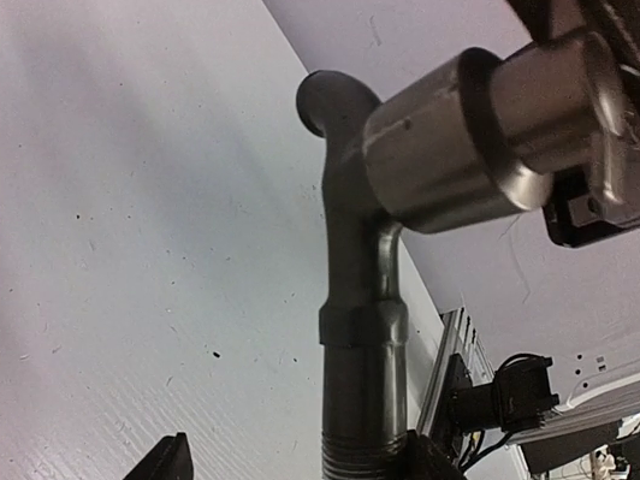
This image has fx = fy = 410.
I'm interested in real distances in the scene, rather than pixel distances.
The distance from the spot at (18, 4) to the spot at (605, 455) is 125.1 inches.
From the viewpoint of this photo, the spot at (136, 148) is 10.4 inches away.
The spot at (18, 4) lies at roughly 8.1 inches from the camera.
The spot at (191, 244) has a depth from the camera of 10.9 inches.
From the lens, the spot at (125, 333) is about 8.4 inches away.
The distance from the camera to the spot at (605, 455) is 78.1 inches.
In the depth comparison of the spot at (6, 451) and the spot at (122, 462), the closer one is the spot at (6, 451).
